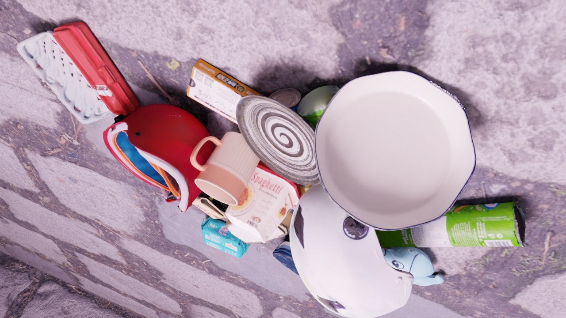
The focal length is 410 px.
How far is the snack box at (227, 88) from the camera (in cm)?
69.2
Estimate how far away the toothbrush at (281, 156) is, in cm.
75.3
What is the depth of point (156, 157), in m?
0.714
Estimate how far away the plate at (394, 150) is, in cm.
53.2
